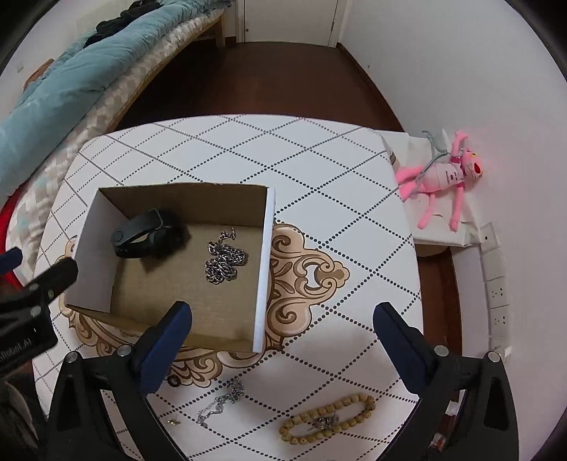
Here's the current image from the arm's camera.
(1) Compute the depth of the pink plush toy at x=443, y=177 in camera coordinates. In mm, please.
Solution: About 516 millimeters
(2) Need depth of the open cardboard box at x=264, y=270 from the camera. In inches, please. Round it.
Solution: About 5 inches
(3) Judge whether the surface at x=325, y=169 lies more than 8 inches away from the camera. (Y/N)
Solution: Y
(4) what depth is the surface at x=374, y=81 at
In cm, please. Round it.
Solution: About 102 centimeters
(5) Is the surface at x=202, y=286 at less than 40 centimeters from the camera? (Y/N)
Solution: Y
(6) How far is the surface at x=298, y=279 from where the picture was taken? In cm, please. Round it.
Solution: About 21 centimeters
